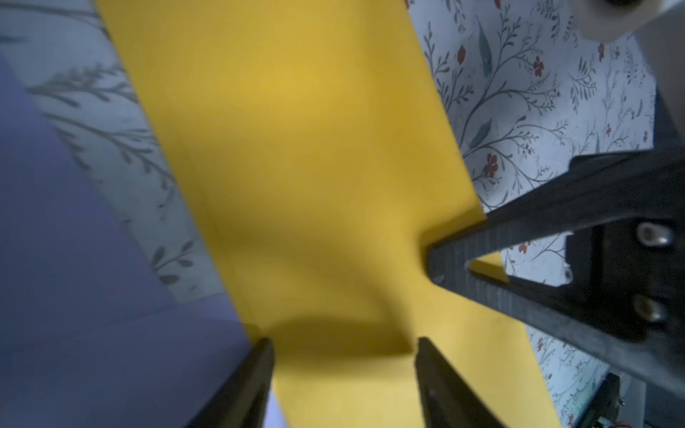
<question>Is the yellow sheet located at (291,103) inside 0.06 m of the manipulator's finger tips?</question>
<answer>No</answer>
